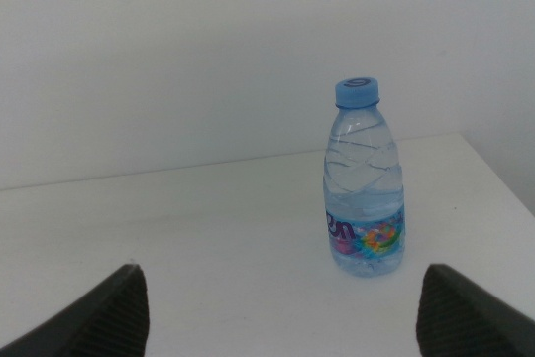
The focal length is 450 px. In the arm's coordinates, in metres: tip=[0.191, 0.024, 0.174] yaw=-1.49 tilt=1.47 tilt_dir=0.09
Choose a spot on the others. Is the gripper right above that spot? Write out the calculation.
Others: pixel (362, 188)
Where the gripper would land: below the image
Offset right in the image ≈ 0.060 m
Offset up in the image ≈ 0.205 m
Image right, in the arm's axes = (cos(yaw), sin(yaw)) = (cos(-1.49), sin(-1.49)) = (0.081, -0.997)
Image up, in the arm's axes = (-sin(yaw), cos(yaw)) = (0.997, 0.081)
Move = offset right · image right + offset up · image up = 0.060 · (0.081, -0.997) + 0.205 · (0.997, 0.081) = (0.209, -0.043) m
Goal = tip + move = (0.191, 0.024) + (0.209, -0.043) = (0.400, -0.019) m
Distance to move = √(0.209² + (-0.043)²) = 0.213 m
Lined up (within 0.02 m)? 0.213 ≥ 0.02, so no
